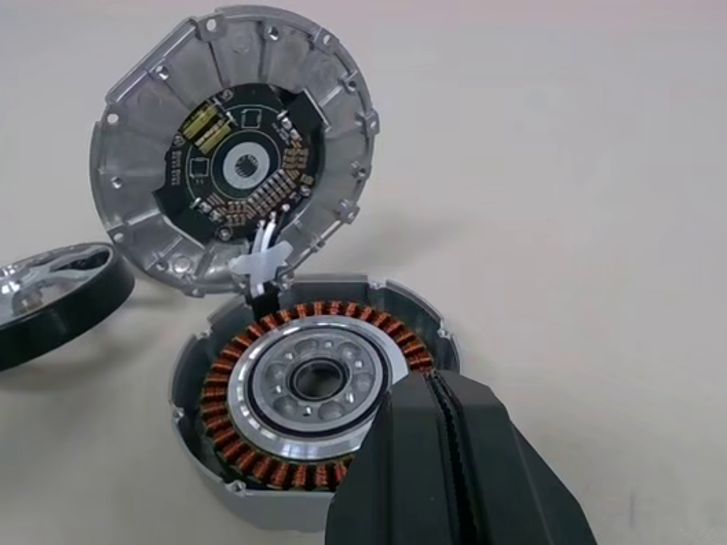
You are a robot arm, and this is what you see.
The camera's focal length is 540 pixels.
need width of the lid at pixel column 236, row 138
About 9.0 cm
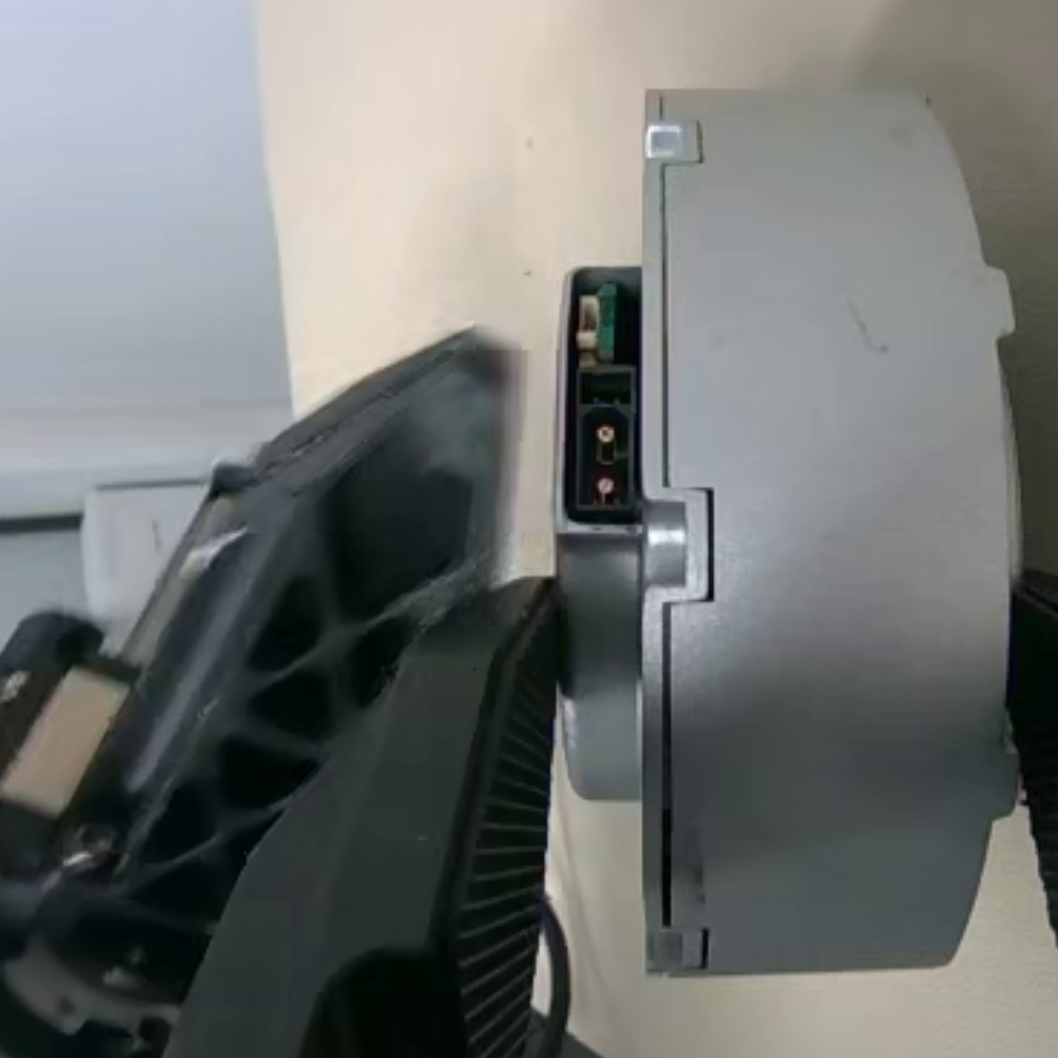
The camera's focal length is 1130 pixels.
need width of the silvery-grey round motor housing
About 3.7 cm
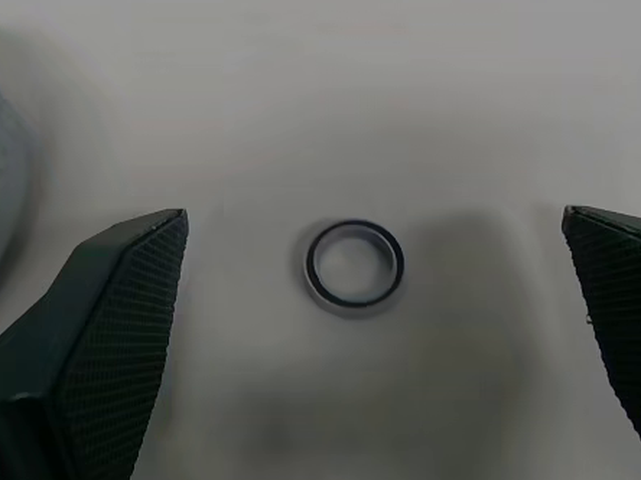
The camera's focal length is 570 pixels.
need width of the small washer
About 1.8 cm
